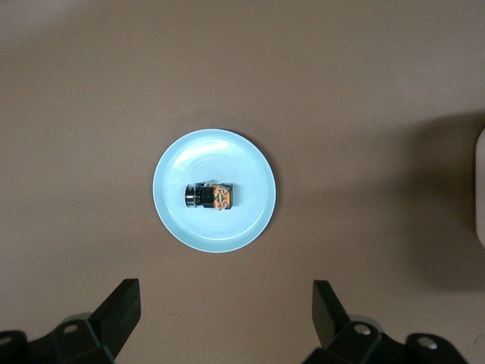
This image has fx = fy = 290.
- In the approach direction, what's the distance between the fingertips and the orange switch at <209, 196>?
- For the fingertips to be even with the orange switch at <209, 196>, the arm must advance 26 centimeters.
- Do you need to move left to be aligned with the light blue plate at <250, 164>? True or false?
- false
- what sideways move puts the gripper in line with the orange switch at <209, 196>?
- The off-center distance of the orange switch at <209, 196> from the gripper centerline is 4 centimeters to the left.
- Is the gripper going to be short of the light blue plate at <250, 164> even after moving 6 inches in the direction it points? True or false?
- true
